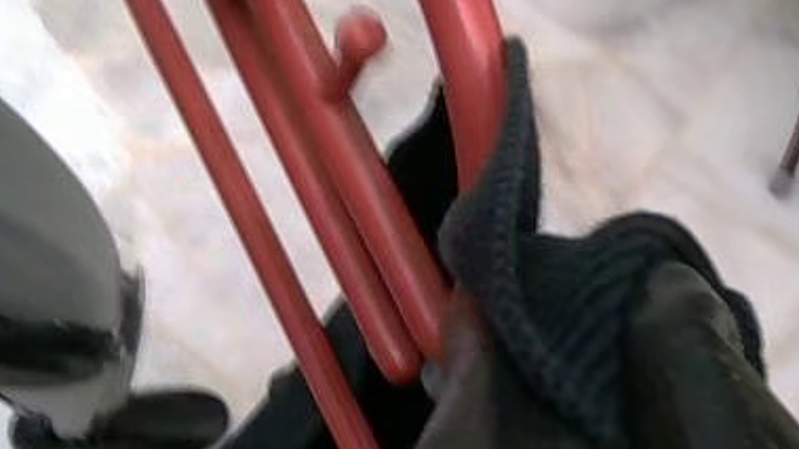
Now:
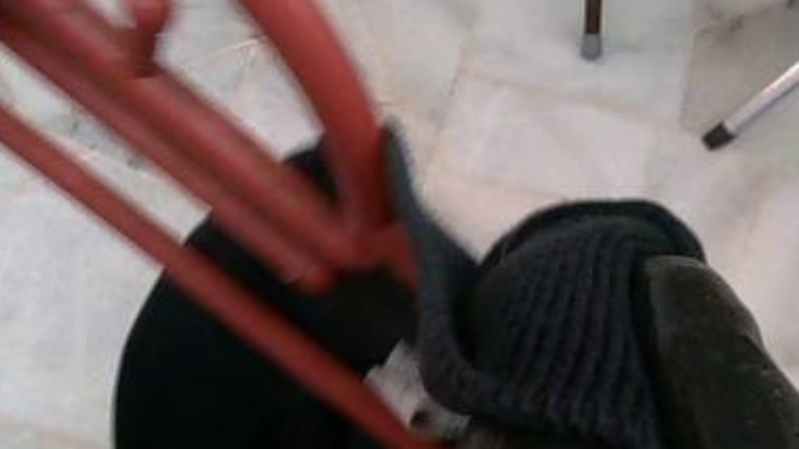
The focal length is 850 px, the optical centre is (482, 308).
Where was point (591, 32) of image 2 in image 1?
[785, 171]
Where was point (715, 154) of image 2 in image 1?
out of view
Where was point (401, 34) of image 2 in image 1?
[611, 117]
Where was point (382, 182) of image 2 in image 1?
moved
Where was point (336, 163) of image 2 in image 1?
moved
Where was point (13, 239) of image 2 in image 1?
hidden
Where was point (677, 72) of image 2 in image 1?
out of view
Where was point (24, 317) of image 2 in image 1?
[207, 248]
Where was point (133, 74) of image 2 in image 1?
moved
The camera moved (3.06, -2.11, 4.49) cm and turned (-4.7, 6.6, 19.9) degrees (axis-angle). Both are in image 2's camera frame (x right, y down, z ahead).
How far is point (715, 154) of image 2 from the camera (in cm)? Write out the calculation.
Same point in image 1: out of view, so can't triangulate
Depth by eye ≈ 95.9 cm
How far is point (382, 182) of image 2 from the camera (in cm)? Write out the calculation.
Same point in image 1: it moved, so can't triangulate
Depth by eye ≈ 11.5 cm
